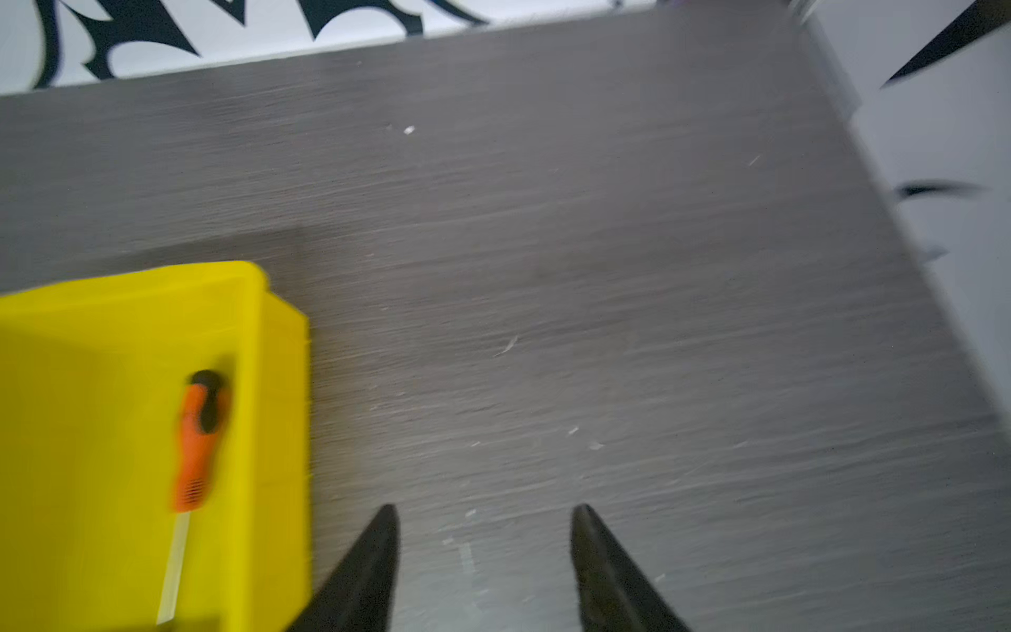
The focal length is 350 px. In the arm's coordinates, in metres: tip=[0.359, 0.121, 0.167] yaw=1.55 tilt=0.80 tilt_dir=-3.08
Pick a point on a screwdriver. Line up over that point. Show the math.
Screwdriver: pixel (205, 404)
Spot straight below the gripper: (504, 472)
Error right in the image: about -0.197 m
Error up in the image: about 0.042 m
Image right, in the arm's axes = (cos(yaw), sin(yaw)) = (cos(1.55), sin(1.55)) = (0.021, 1.000)
Image up, in the arm's axes = (-sin(yaw), cos(yaw)) = (-1.000, 0.021)
Move = error right * image right + error up * image up = -0.197 * (0.021, 1.000) + 0.042 * (-1.000, 0.021) = (-0.046, -0.196) m
New position = tip + move = (0.359, 0.121) + (-0.046, -0.196) = (0.313, -0.075) m
Distance to move = sqrt((-0.046)^2 + (-0.196)^2) = 0.201 m
Lined up already (within 0.02 m)? 0.201 >= 0.02, so no
